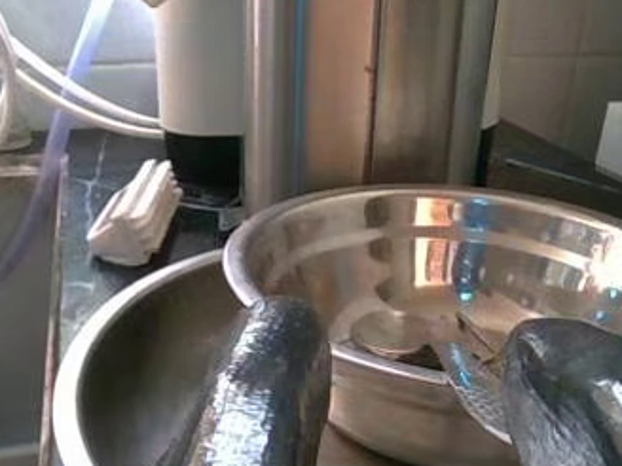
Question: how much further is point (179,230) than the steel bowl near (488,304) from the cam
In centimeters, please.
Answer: Around 12.3 cm.

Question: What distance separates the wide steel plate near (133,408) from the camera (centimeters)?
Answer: Around 21.8 cm.

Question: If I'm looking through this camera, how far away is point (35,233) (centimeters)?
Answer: Around 49.7 cm.

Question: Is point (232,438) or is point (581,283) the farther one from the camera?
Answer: Point (581,283).

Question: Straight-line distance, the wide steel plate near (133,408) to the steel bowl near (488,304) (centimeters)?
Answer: Around 12.5 cm.

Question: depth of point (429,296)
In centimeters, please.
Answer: Around 26.7 cm.

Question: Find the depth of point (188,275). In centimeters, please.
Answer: Around 26.1 cm.

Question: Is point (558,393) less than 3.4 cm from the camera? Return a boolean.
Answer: False

